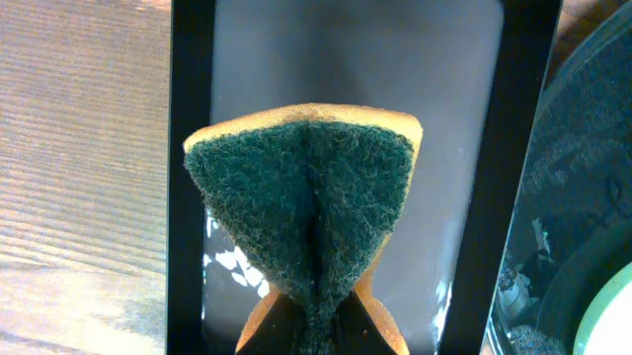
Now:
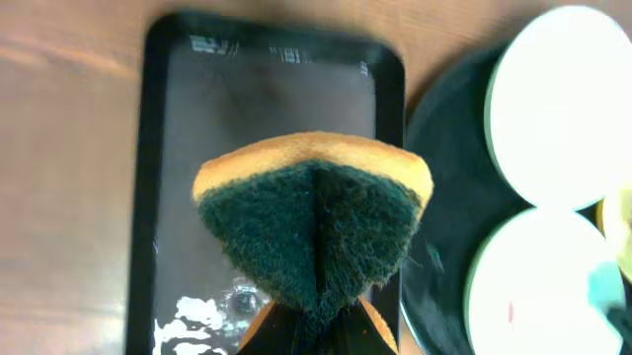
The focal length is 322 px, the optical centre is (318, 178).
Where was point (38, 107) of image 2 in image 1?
[85, 50]
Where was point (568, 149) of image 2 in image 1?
out of view
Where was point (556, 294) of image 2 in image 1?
out of view
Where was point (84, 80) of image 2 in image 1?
[127, 15]
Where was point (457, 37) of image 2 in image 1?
out of view
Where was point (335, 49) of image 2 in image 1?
out of view
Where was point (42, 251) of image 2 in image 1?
[103, 205]
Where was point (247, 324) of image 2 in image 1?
hidden
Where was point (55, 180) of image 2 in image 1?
[108, 134]
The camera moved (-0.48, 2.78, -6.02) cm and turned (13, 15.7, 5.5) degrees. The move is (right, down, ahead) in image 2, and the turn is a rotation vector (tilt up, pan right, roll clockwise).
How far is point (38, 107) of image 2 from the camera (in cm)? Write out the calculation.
Match in image 1: (85, 50)
Lens distortion: small
With the camera's turn undone = (85, 50) rotated by (-13, -15.7, -5.5) degrees = (-75, 137)
Disparity in x = -75 - 38 = -113 px
Pixels from centre = -75 - 318 = -393 px
Depth = (focal length · move right - pixels from centre · move ahead) / disparity = (322 · (-0.48) - (-393) · (-6.02)) / (-113) = (-154.56 - 2365.86) / (-113) = -2520.42 / (-113) = 22.3 cm
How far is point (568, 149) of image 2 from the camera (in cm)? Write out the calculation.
Match in image 1: out of view, so can't triangulate
Depth ≈ 33.2 cm
